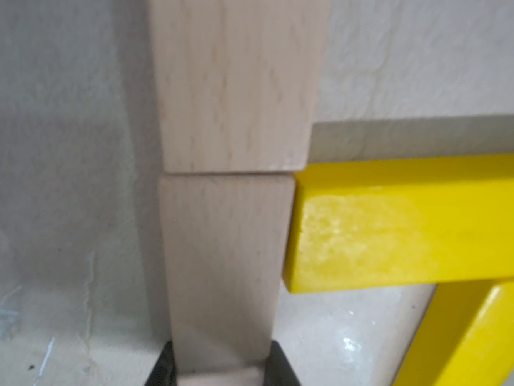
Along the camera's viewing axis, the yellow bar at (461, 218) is 6.1 cm out.
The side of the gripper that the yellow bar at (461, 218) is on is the right.
